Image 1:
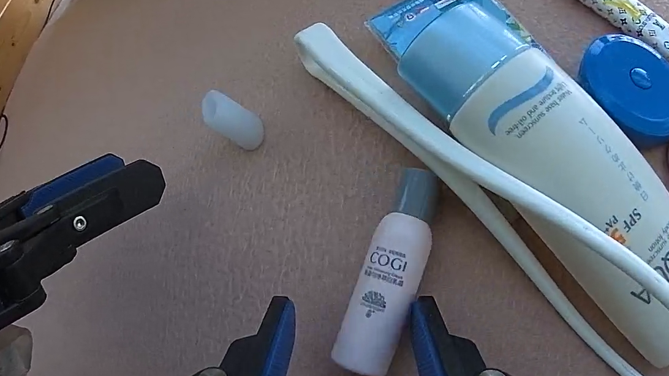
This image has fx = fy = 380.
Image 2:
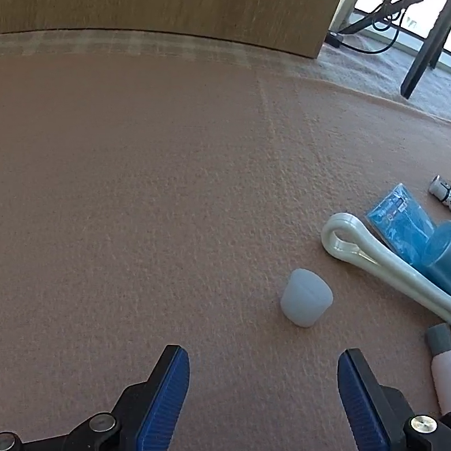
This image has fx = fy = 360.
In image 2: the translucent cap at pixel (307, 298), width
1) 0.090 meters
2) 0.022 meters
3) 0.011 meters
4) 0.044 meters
2)
